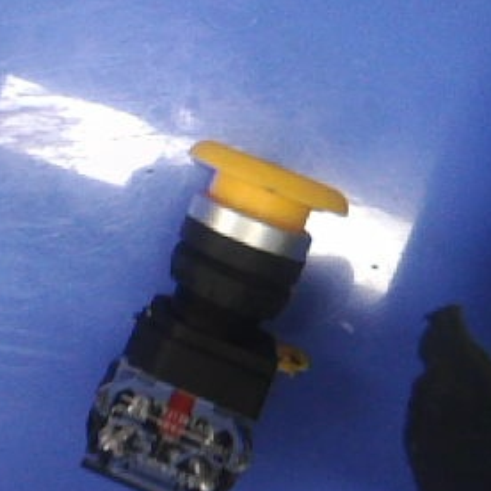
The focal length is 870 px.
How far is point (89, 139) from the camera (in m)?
0.217
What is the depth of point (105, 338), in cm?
22.2
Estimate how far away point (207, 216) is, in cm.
18.9
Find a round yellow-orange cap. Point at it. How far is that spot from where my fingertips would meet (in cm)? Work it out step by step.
Where the fingertips would meet: pixel (140, 468), depth ≈ 11.6 cm
Round yellow-orange cap: pixel (251, 184), depth ≈ 18.6 cm
Forward = object depth - fingertip depth = 18.6 - 11.6 = 7.0 cm
Right of the fingertips ≈ 2.3 cm
Down from the fingertips ≈ -4.0 cm
Distance = √(forward² + right² + down²) = √(7.0² + 2.3² + (-4.0)²) = 8.4 cm
